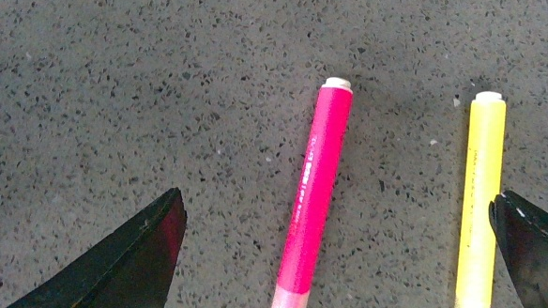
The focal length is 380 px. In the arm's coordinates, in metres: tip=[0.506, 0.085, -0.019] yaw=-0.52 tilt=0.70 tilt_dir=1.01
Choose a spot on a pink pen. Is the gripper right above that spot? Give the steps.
Pink pen: pixel (318, 192)
Spot straight below the gripper: (312, 194)
Error right in the image ~ 0.003 m
Error up in the image ~ 0.001 m
Image right, in the arm's axes = (cos(yaw), sin(yaw)) = (cos(-0.52), sin(-0.52)) = (0.868, -0.497)
Image up, in the arm's axes = (-sin(yaw), cos(yaw)) = (0.497, 0.868)
Move = error right * image right + error up * image up = 0.003 * (0.868, -0.497) + 0.001 * (0.497, 0.868) = (0.003, -0.001) m
Target = tip + move = (0.506, 0.085) + (0.003, -0.001) = (0.509, 0.084) m
Length of the move = sqrt(0.003**2 + (-0.001)**2) = 0.003 m
Lined up (within 0.02 m)? 0.003 < 0.02, so yes
